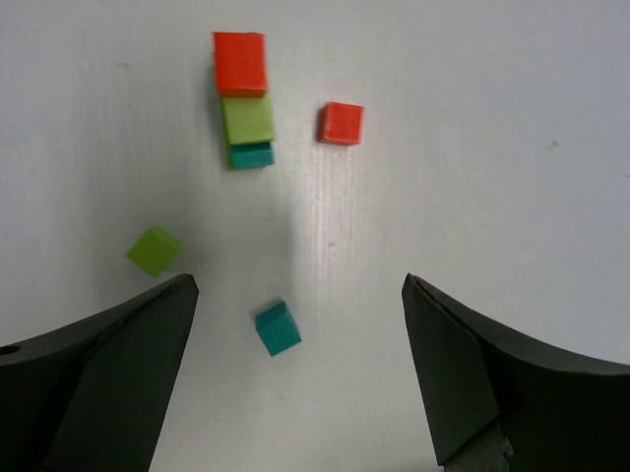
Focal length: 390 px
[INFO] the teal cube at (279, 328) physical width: 2.7 cm.
